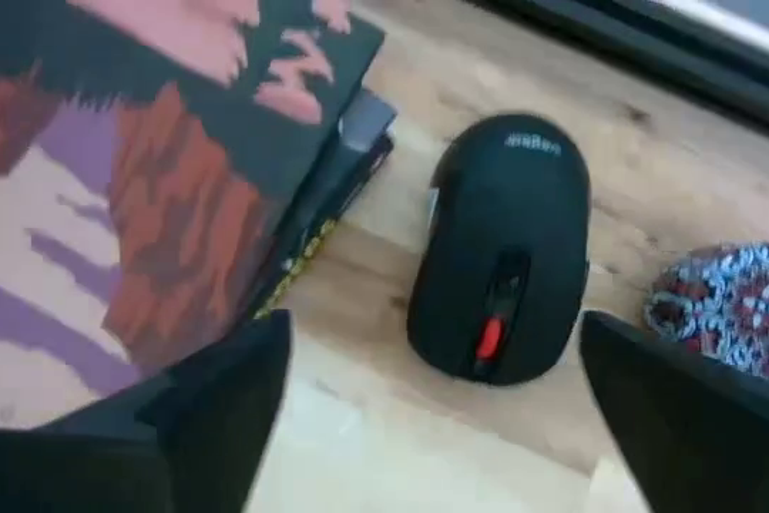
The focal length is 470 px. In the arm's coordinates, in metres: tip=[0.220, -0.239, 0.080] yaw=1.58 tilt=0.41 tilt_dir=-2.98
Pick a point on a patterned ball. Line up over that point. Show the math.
Patterned ball: at (751, 301)
Going straight down, the gripper lands at: (445, 315)
Offset right in the image ≈ 0.100 m
Offset up in the image ≈ 0.006 m
Image right, in the arm's axes = (cos(yaw), sin(yaw)) = (cos(1.58), sin(1.58)) = (-0.009, 1.000)
Image up, in the arm's axes = (-sin(yaw), cos(yaw)) = (-1.000, -0.009)
Move = offset right · image right + offset up · image up = 0.100 · (-0.009, 1.000) + 0.006 · (-1.000, -0.009) = (-0.007, 0.100) m
Goal = tip + move = (0.220, -0.239) + (-0.007, 0.100) = (0.213, -0.139) m
Length of the move = √((-0.007)² + 0.100²) = 0.100 m
Lined up before the move (within 0.02 m)? 0.100 ≥ 0.02, so no
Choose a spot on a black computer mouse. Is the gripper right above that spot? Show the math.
Black computer mouse: at (497, 294)
Going straight down, the gripper lands at: (445, 315)
Offset right in the image ≈ 0.018 m
Offset up in the image ≈ 0.008 m
Image right, in the arm's axes = (cos(yaw), sin(yaw)) = (cos(1.58), sin(1.58)) = (-0.009, 1.000)
Image up, in the arm's axes = (-sin(yaw), cos(yaw)) = (-1.000, -0.009)
Move = offset right · image right + offset up · image up = 0.018 · (-0.009, 1.000) + 0.008 · (-1.000, -0.009) = (-0.008, 0.018) m
Goal = tip + move = (0.220, -0.239) + (-0.008, 0.018) = (0.212, -0.221) m
Length of the move = √((-0.008)² + 0.018²) = 0.01970 m
Lined up (within 0.02 m)? 0.01970 < 0.02, so yes
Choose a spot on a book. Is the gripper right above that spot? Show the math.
Book: at (148, 109)
Going straight down, the gripper lands at: (445, 315)
Offset right in the image ≈ -0.103 m
Offset up in the image ≈ 0.072 m
Image right, in the arm's axes = (cos(yaw), sin(yaw)) = (cos(1.58), sin(1.58)) = (-0.009, 1.000)
Image up, in the arm's axes = (-sin(yaw), cos(yaw)) = (-1.000, -0.009)
Move = offset right · image right + offset up · image up = -0.103 · (-0.009, 1.000) + 0.072 · (-1.000, -0.009) = (-0.071, -0.104) m
Goal = tip + move = (0.220, -0.239) + (-0.071, -0.104) = (0.149, -0.343) m
Length of the move = √((-0.071)² + (-0.104)²) = 0.126 m
Lined up (within 0.02 m)? 0.126 ≥ 0.02, so no
